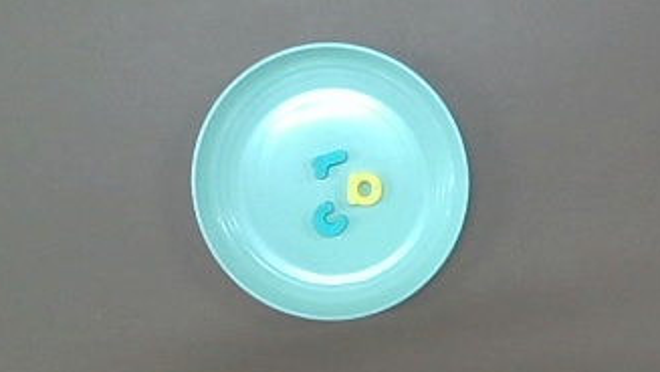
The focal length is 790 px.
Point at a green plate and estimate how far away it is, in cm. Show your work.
Pixel: (330, 156)
Edge pixels: (192, 180), (469, 180)
Span in pixels = 469 - 192 = 277 px
True span: about 19.7 cm
Distance = focal length * true span / span in pixels = 790 * 19.7 / 277 = 56.2 cm
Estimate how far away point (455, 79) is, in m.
0.576
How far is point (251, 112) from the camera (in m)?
0.564
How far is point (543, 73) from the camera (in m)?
0.577
